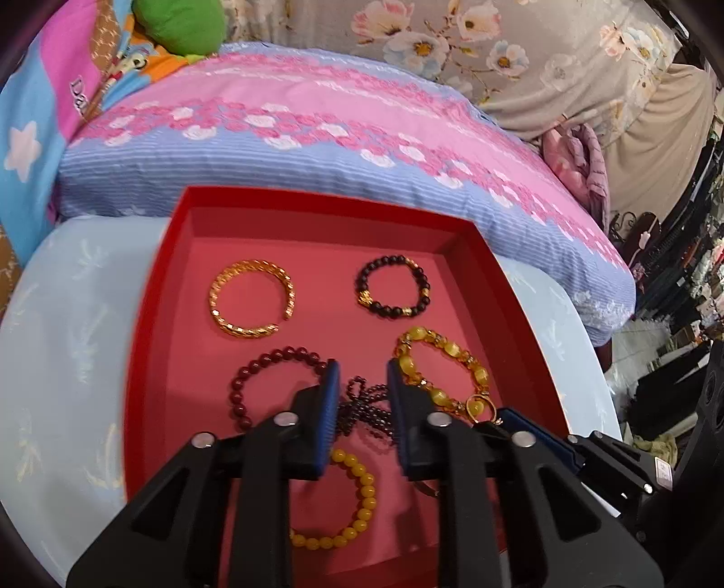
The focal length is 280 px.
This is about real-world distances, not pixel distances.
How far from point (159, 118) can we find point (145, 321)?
28.0cm

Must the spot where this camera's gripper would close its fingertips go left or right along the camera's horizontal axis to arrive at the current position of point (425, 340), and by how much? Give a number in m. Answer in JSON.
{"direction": "right", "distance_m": 0.047}

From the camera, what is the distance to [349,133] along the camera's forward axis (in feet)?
0.995

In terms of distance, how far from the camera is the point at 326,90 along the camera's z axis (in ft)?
1.322

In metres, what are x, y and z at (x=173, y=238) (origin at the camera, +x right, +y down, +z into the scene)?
(-0.115, -0.034, 0.140)

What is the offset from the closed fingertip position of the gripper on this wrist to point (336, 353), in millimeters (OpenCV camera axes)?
(-16, 3, 43)

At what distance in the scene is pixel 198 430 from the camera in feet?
0.386

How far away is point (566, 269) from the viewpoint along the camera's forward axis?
37.6cm

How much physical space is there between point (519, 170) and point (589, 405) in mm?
530

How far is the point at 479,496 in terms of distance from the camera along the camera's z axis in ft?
0.154

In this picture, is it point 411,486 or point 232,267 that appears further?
point 232,267

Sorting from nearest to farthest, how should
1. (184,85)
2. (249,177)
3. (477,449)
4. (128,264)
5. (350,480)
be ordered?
(477,449), (350,480), (128,264), (249,177), (184,85)

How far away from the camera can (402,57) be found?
697mm

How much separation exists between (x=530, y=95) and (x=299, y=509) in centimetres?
125.8

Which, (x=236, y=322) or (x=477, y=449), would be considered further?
(x=236, y=322)

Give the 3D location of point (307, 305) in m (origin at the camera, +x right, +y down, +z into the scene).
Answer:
(-0.037, 0.008, 0.187)

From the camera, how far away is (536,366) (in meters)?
0.164

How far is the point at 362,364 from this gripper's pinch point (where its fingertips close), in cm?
4.5

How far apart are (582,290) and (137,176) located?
2.221 feet

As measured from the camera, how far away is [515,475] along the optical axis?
0.055 metres

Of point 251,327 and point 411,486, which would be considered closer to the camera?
point 411,486

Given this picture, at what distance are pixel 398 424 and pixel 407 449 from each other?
1.3 cm

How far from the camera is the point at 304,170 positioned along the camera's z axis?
236 mm

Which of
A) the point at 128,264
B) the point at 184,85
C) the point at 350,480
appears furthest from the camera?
the point at 184,85

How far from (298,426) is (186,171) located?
24.3 centimetres

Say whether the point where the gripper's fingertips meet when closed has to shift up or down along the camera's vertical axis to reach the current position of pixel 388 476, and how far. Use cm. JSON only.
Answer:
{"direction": "down", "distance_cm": 7.1}

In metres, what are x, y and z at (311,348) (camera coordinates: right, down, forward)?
(-0.032, 0.034, 0.170)
